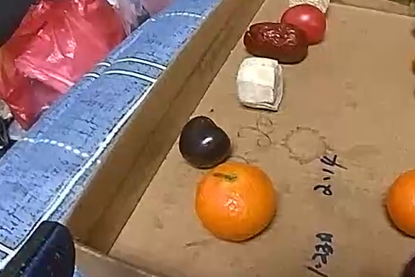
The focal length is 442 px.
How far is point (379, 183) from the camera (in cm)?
22.2
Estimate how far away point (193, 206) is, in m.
0.212
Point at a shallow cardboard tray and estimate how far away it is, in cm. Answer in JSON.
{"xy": [148, 115], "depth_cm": 22.0}
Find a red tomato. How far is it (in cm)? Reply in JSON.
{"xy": [305, 23], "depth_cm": 30.8}
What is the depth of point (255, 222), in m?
0.185
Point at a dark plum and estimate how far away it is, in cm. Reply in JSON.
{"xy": [203, 142], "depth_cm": 22.1}
